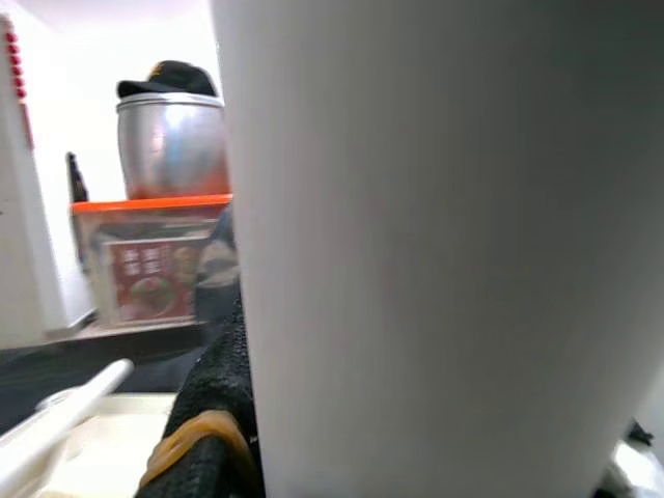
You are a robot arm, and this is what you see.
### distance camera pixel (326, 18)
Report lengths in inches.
1.7

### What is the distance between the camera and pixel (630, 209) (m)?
0.046

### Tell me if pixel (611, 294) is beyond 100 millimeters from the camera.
no

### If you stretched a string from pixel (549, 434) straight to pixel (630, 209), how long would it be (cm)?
3.2

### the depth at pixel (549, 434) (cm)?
5.8

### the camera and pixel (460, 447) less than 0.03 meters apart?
no

